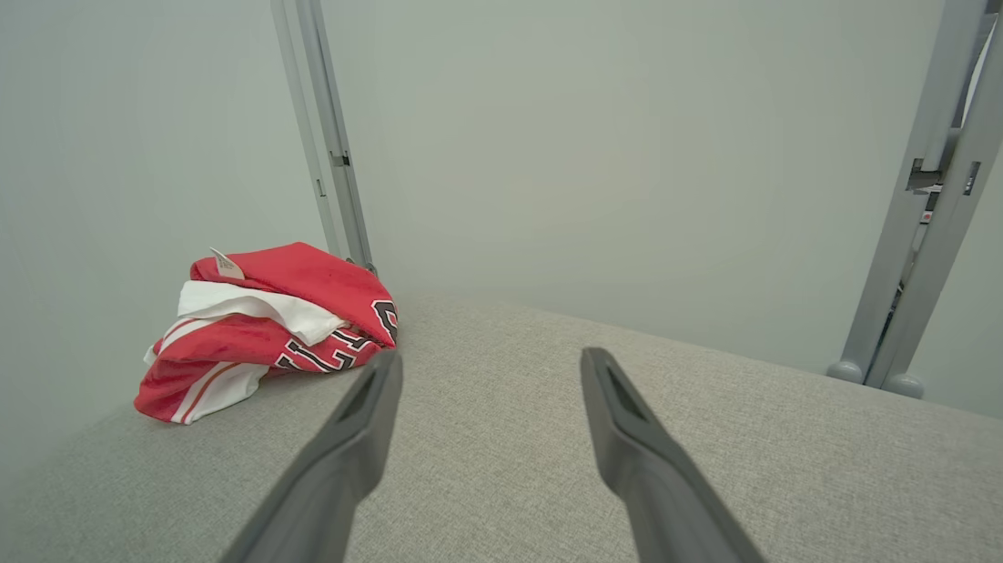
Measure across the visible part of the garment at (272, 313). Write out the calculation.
Actual size ≈ 23.0 cm
Edges: (146, 356), (377, 278)
Apparent size = √((377 - 146)² + (356 - 278)²) = 244 px
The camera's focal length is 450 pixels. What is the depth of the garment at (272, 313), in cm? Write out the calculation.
Depth = focal length × actual size / apparent size = 450 × 23.0 / 244 = 42.4 cm
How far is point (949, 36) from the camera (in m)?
0.41
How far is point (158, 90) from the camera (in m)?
0.67
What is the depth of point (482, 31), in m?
0.71
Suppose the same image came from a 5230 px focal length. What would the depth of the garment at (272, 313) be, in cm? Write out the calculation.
Depth = focal length × actual size / apparent size = 5230 × 23.0 / 244 = 493.0 cm
